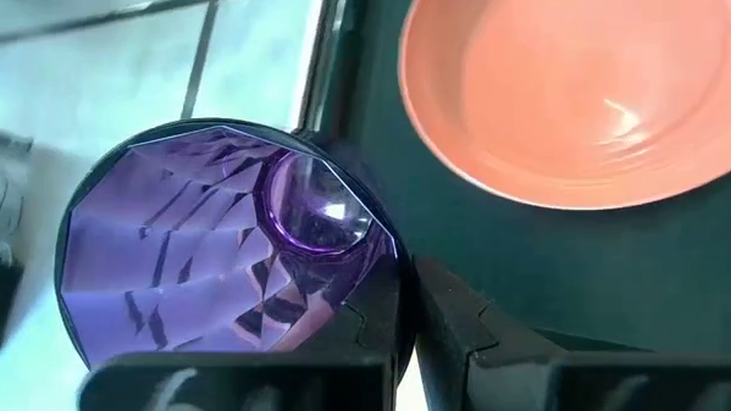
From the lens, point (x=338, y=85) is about 36 cm away.
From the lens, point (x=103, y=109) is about 203 cm away.
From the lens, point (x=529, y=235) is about 28 cm away.
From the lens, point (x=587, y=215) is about 26 cm away.
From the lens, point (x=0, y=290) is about 197 cm away.
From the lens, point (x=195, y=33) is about 183 cm away.
